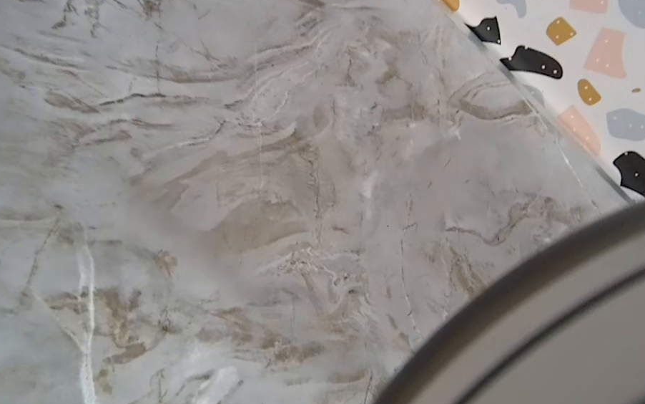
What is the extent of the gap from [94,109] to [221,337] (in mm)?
142

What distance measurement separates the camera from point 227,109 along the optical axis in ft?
1.022

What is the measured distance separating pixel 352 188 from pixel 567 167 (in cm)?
22.7

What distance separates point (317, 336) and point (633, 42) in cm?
35.0

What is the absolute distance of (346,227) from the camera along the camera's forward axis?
0.320 m

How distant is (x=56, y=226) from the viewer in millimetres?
245

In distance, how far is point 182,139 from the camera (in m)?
0.291

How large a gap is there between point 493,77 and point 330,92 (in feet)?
0.559

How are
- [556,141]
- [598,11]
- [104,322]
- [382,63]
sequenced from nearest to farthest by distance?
[104,322] < [382,63] < [598,11] < [556,141]

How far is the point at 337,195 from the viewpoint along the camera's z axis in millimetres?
326

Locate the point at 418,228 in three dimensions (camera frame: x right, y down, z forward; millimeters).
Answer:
(68, 19, 347)

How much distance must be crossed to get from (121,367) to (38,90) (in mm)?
149

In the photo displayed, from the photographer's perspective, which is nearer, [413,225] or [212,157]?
[212,157]

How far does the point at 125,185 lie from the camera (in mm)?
267

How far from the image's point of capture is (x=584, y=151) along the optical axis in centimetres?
47.9

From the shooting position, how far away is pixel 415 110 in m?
0.384

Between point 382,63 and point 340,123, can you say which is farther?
point 382,63

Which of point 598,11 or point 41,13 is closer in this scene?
point 41,13

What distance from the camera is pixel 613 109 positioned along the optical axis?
1.510 feet

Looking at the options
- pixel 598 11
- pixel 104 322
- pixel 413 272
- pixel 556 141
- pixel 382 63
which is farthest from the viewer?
pixel 556 141

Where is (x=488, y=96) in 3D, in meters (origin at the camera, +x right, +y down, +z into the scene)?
(0.141, -0.082, 0.427)

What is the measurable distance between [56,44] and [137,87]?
49mm

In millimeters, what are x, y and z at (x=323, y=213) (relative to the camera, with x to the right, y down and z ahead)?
(0, 8, 316)
